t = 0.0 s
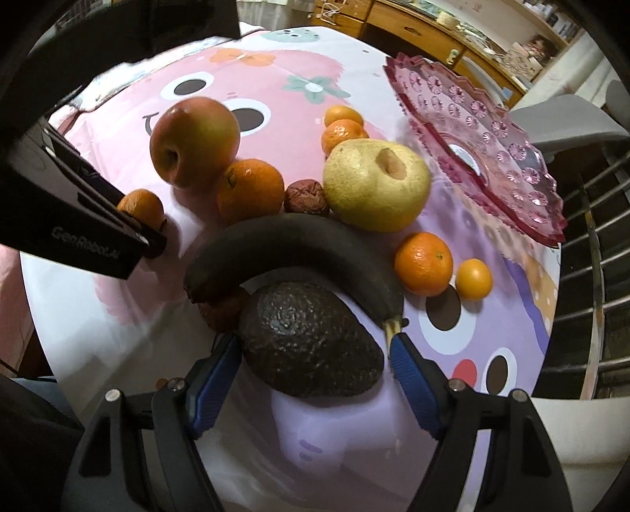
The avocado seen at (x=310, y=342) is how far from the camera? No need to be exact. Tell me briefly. Around 10cm.
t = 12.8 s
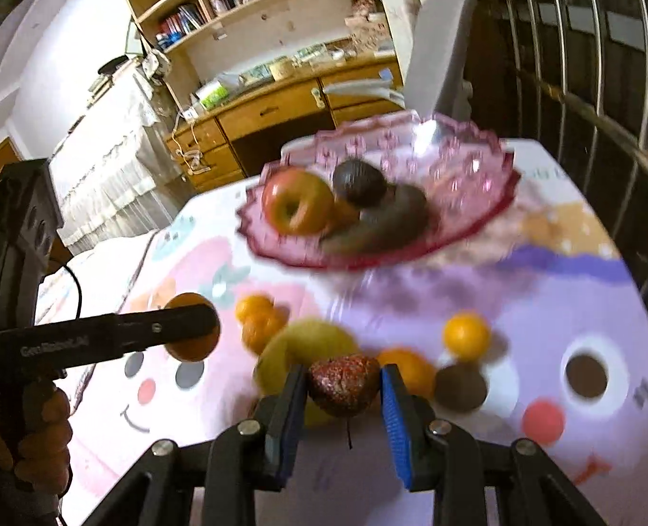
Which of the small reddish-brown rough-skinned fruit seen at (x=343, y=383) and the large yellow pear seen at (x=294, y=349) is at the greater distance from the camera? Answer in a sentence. The large yellow pear lies farther out.
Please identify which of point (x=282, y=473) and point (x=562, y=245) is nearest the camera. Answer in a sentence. Point (x=282, y=473) sits closer.
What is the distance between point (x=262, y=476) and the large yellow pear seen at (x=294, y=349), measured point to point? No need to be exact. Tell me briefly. approx 11cm
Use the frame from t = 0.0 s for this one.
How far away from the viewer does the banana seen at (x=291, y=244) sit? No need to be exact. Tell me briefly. About 13cm.
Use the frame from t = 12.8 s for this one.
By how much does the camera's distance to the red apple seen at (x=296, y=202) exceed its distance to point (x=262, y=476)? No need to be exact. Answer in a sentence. The red apple seen at (x=296, y=202) is farther by 19cm.
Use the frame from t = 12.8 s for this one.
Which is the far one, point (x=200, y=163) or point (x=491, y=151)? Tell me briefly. Farther: point (x=200, y=163)
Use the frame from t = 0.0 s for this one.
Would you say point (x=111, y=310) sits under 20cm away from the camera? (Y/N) Y
